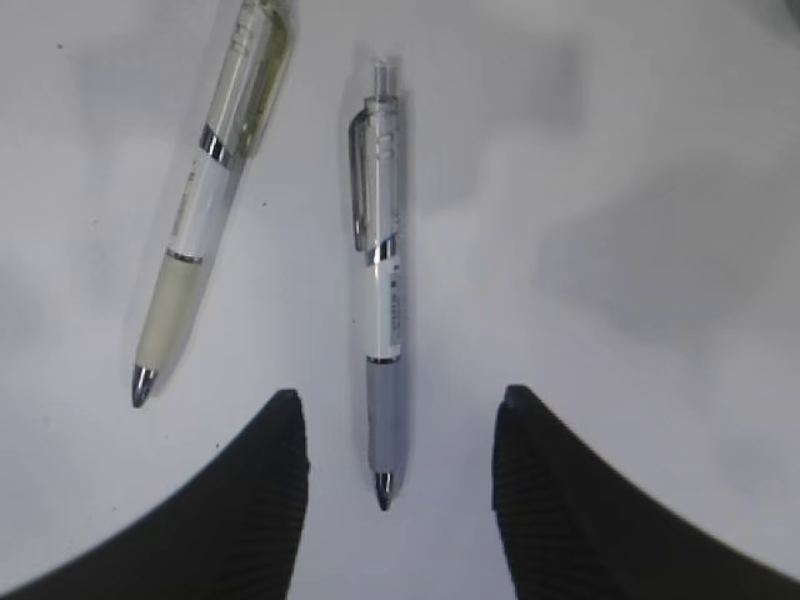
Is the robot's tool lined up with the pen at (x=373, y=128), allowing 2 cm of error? nope
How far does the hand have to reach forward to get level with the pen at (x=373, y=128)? The pen at (x=373, y=128) is 9.3 cm ahead.
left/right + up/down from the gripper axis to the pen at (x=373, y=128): You'd move 0.5 cm to the left and 3.6 cm up.
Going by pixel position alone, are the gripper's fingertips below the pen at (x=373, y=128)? Yep.
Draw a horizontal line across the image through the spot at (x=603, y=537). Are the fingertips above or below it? In the image, the fingertips are above the spot at (x=603, y=537).
